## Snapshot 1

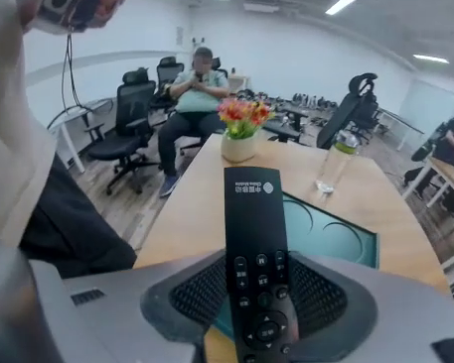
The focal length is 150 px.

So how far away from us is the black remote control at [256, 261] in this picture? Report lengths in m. 0.10 meters.
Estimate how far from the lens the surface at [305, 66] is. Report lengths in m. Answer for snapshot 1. 3.75 meters.
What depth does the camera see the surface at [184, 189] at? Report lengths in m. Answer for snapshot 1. 0.42 meters.
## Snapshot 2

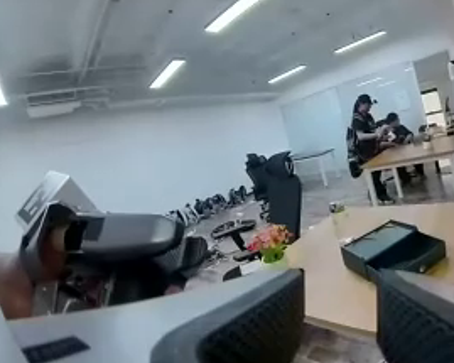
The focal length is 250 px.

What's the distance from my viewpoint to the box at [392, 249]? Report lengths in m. 0.68 meters.
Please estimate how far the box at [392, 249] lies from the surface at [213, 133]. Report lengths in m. 6.49 meters.
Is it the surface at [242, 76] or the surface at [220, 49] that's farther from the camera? The surface at [242, 76].
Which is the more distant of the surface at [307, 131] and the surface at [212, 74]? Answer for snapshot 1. The surface at [307, 131].
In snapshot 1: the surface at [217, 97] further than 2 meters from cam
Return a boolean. False
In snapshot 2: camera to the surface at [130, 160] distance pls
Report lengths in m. 5.90 meters.
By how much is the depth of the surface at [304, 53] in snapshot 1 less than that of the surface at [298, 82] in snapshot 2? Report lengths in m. 3.16 meters.
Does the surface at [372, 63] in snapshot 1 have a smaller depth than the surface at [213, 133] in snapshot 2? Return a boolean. True
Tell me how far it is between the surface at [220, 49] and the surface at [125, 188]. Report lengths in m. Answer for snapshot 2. 3.70 meters.
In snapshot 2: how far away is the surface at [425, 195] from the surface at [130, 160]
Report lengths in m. 5.73 meters.
